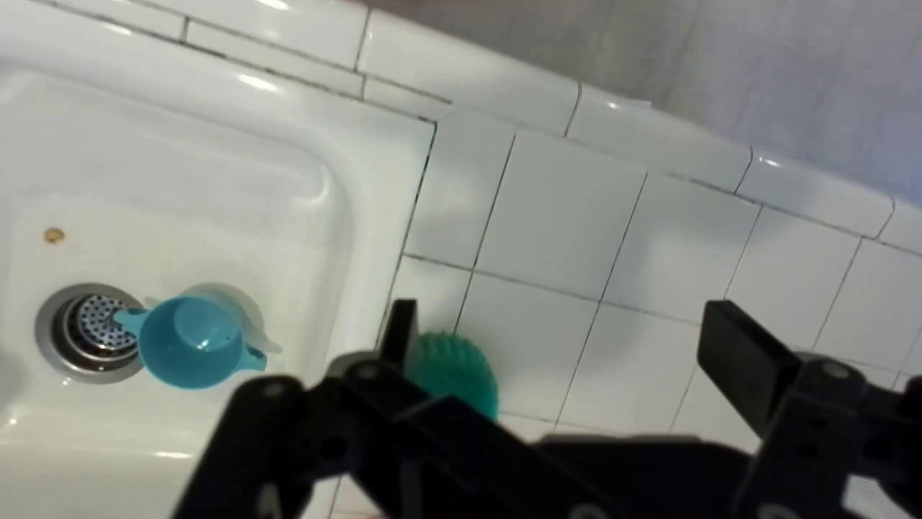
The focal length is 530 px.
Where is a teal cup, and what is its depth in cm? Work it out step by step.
Pixel: (193, 348)
Edges: (180, 296), (201, 387)
Apparent span = sqrt((201 - 180)^2 + (387 - 296)^2) = 93 px
Physical span: about 9.5 cm
Depth = focal length * physical span / apparent span = 530 * 9.5 / 93 = 54.1 cm
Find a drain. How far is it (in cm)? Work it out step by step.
Pixel: (88, 348)
Edges: (87, 283), (89, 382)
Apparent span = sqrt((89 - 87)^2 + (382 - 283)^2) = 99 px
Physical span: about 10.9 cm
Depth = focal length * physical span / apparent span = 530 * 10.9 / 99 = 58.4 cm
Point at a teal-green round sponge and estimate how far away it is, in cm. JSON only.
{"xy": [446, 368], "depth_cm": 37.3}
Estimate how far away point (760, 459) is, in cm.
8.0
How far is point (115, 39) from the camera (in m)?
0.315
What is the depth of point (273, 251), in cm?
55.6
